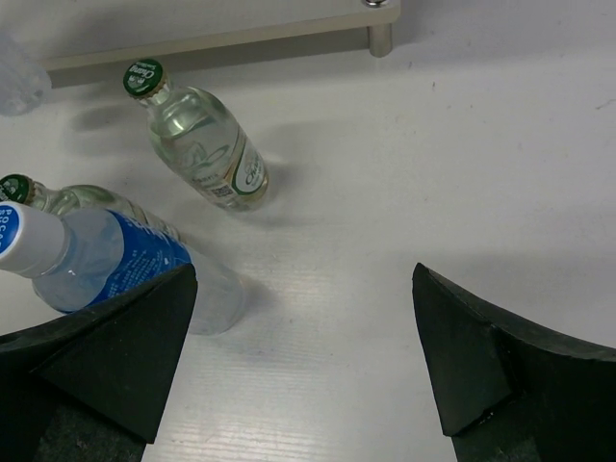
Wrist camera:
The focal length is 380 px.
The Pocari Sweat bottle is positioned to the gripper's left.
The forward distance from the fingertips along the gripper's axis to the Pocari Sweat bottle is 1.0 in.
